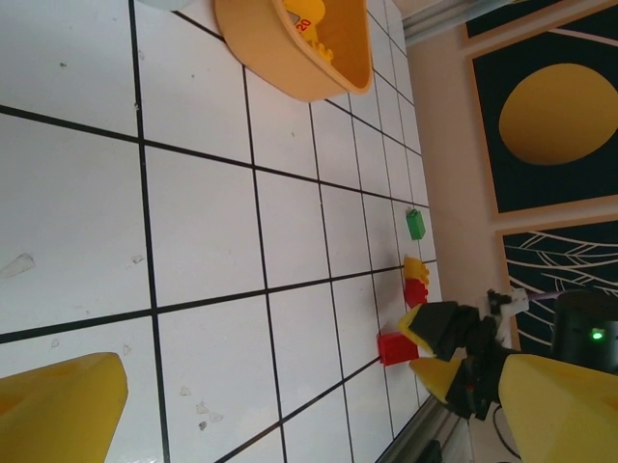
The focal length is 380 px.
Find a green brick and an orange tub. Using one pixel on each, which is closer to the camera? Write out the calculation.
Green brick: pixel (415, 217), depth ≈ 60.1 cm
Orange tub: pixel (261, 34), depth ≈ 27.6 cm
Comparison: 27.6 < 60.1
Closer: orange tub
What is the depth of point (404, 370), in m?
0.503
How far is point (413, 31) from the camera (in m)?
0.779
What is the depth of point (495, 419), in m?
0.704
